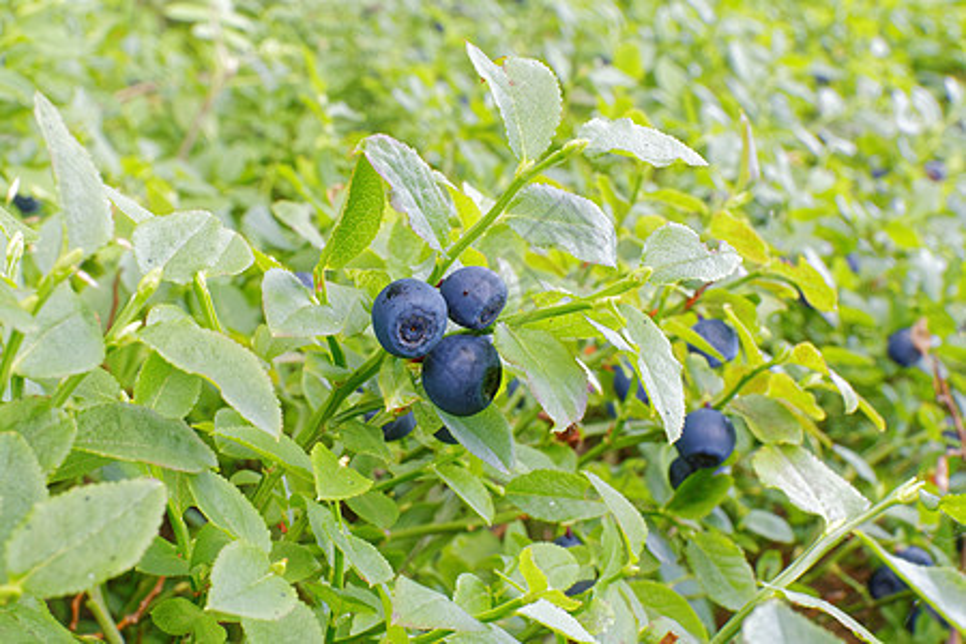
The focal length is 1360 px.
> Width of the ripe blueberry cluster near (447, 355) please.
0.5 inches
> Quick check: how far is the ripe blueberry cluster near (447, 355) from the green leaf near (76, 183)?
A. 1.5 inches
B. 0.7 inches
A
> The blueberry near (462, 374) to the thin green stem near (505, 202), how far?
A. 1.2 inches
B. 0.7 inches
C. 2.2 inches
B
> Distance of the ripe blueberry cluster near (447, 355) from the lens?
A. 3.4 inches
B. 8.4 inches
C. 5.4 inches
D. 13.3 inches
C
